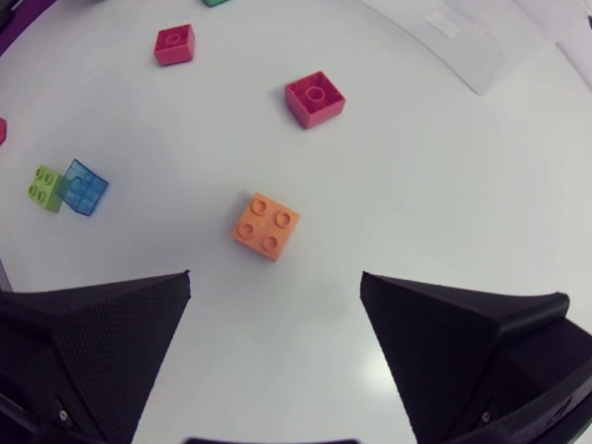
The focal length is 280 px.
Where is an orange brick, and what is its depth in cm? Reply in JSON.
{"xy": [263, 228], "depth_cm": 16.6}
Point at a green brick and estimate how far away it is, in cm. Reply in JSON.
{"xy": [47, 179], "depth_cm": 17.5}
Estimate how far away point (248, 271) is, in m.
0.179
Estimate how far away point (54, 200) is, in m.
0.179
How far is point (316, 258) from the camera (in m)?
0.181
